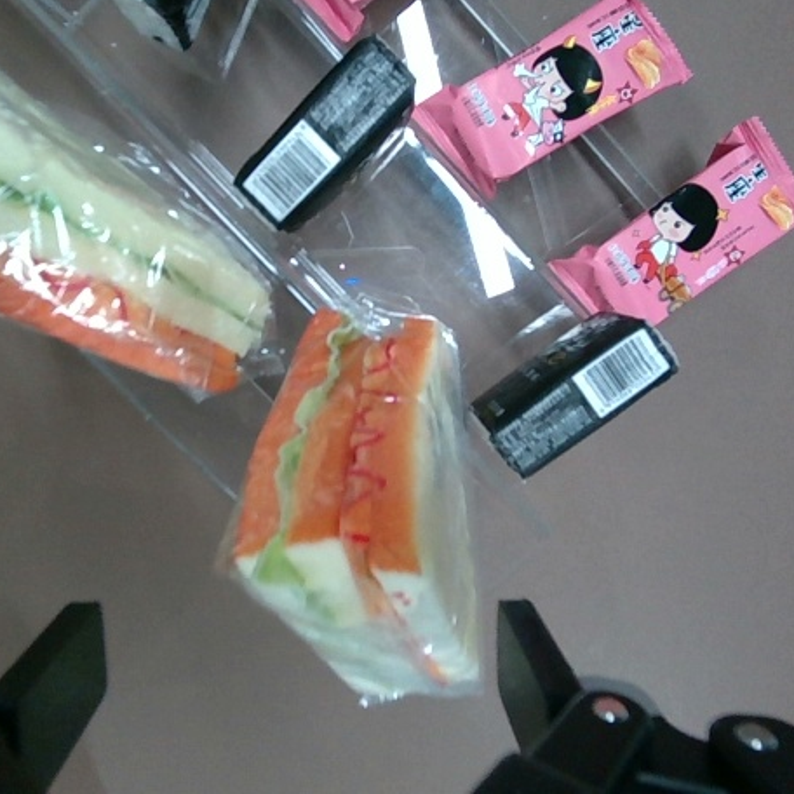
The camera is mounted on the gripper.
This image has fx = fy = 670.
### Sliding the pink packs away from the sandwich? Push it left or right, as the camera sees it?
right

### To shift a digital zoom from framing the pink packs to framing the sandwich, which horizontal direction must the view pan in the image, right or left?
left

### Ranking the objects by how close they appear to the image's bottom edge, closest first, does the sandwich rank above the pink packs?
yes

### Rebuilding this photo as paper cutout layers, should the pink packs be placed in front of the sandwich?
no

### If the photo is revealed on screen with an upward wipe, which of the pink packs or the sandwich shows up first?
the sandwich

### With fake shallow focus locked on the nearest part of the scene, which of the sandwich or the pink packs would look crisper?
the sandwich

